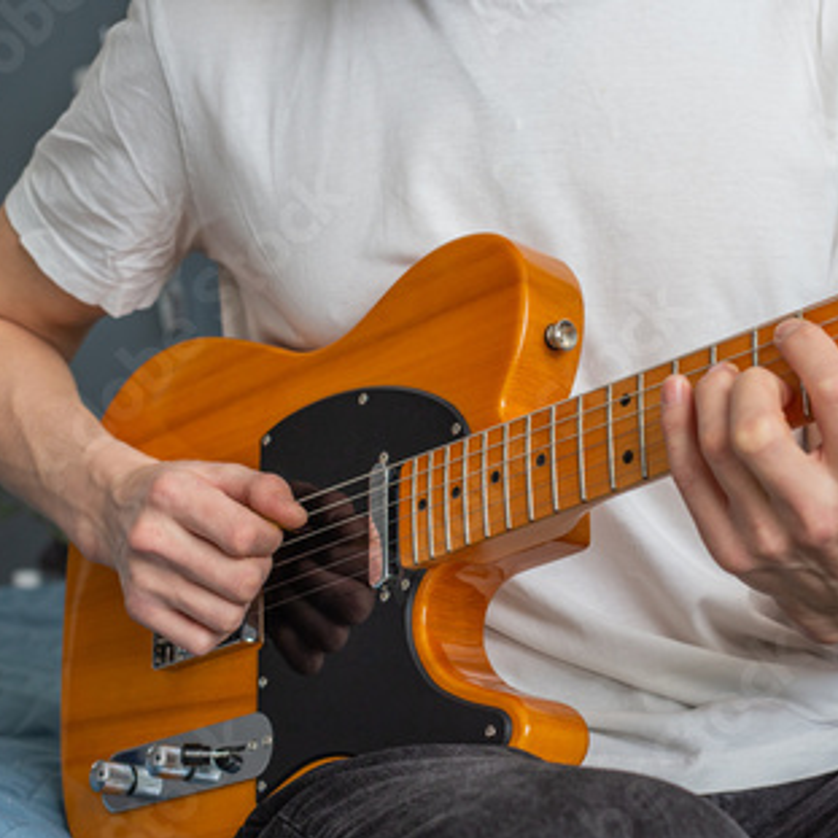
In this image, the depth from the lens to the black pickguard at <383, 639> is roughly 129 centimetres.
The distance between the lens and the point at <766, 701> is 131 centimetres.
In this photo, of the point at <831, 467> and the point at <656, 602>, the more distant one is the point at <656, 602>.
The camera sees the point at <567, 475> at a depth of 122 centimetres.
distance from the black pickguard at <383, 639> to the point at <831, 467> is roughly 33 centimetres
